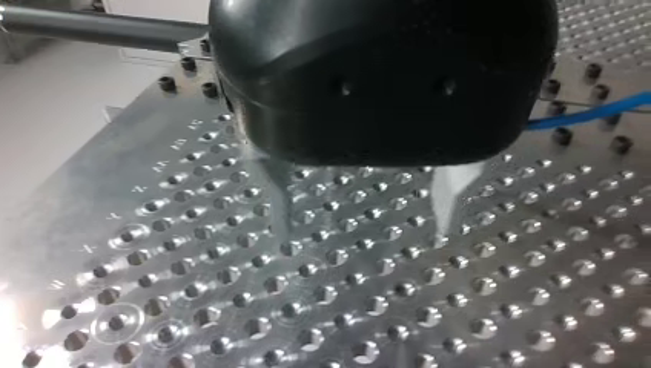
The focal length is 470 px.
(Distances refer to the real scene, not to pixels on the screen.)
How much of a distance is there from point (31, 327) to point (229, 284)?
2.84 inches

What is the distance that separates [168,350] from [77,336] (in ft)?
0.112

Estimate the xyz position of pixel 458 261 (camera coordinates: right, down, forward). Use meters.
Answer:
(0.054, 0.028, 0.195)

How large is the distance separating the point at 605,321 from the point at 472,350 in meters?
0.054

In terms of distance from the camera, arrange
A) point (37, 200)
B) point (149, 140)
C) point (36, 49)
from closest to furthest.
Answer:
point (37, 200)
point (149, 140)
point (36, 49)

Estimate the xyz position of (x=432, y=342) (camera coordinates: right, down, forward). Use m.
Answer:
(0.037, 0.054, 0.168)

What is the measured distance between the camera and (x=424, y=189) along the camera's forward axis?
0.759ft

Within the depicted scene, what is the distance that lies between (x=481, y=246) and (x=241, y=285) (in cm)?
10.3

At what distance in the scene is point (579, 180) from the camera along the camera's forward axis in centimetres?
23.7

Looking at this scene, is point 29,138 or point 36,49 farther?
point 36,49

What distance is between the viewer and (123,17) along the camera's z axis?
0.461 m

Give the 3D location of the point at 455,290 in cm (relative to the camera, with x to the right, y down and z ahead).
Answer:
(5.0, 3.8, 18.5)

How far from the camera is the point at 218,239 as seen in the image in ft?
0.671

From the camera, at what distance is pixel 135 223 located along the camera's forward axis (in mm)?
212

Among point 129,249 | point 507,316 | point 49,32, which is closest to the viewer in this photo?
point 507,316

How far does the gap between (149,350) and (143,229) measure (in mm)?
63

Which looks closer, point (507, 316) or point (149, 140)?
point (507, 316)

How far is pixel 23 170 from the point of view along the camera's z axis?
1.353m

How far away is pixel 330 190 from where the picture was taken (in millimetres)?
230

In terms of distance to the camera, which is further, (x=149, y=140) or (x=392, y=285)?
(x=149, y=140)

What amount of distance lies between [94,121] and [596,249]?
64.06 inches

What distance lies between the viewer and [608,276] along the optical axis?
0.628 ft

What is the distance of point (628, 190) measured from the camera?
0.231 meters
